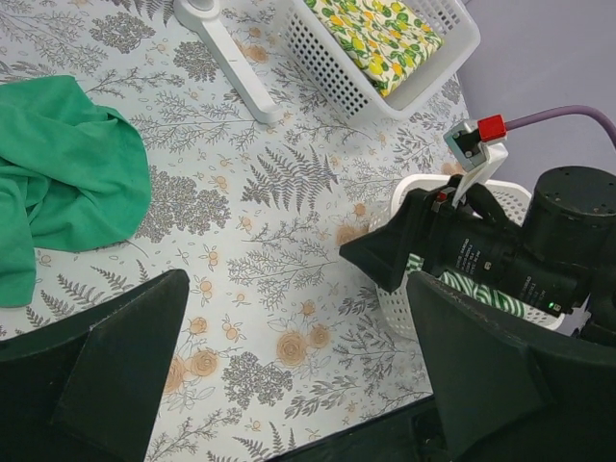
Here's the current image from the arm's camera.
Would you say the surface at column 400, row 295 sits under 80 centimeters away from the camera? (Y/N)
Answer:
Y
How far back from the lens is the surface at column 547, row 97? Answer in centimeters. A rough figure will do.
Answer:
69 centimeters
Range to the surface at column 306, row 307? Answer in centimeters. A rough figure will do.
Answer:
48 centimeters
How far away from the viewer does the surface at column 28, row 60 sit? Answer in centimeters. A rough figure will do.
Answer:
40 centimeters
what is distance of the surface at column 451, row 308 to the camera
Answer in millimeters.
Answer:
108 millimeters
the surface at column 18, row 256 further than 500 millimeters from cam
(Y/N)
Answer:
N
